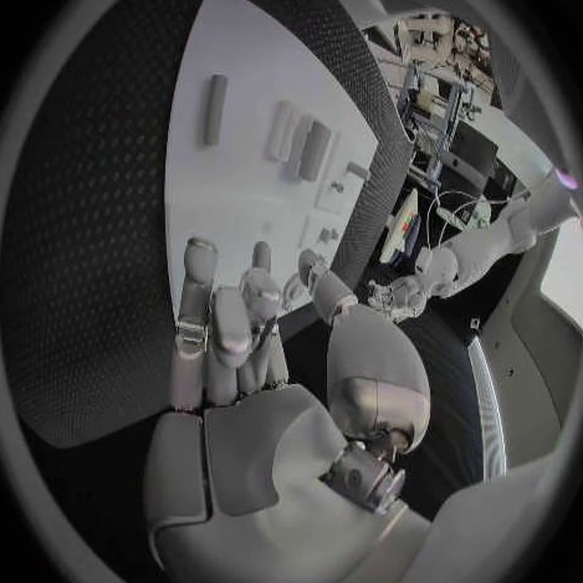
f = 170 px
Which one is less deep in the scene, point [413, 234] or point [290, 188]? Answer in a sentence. In this photo, of point [413, 234] and point [290, 188], the one closer to the camera is point [290, 188].
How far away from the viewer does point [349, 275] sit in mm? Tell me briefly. Along the camera's viewing axis, point [349, 275] is 628 millimetres out.
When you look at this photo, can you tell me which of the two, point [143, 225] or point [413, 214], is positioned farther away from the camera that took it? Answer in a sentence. Out of point [143, 225] and point [413, 214], the one further from the camera is point [413, 214].
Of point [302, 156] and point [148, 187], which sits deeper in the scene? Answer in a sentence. Between point [148, 187] and point [302, 156], the one that lies farther from the camera is point [302, 156].
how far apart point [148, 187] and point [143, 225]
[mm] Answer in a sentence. In the real scene, point [148, 187] and point [143, 225] are separated by 31 millimetres, point to point.
